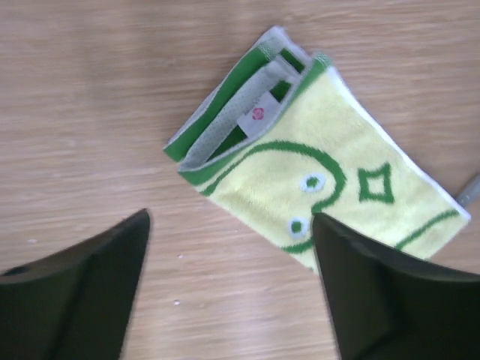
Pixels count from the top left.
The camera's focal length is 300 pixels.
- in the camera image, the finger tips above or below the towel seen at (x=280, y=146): below
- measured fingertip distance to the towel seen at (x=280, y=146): 10 centimeters
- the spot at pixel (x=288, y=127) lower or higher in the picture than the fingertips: higher
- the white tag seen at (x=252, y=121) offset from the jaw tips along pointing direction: 10 centimeters
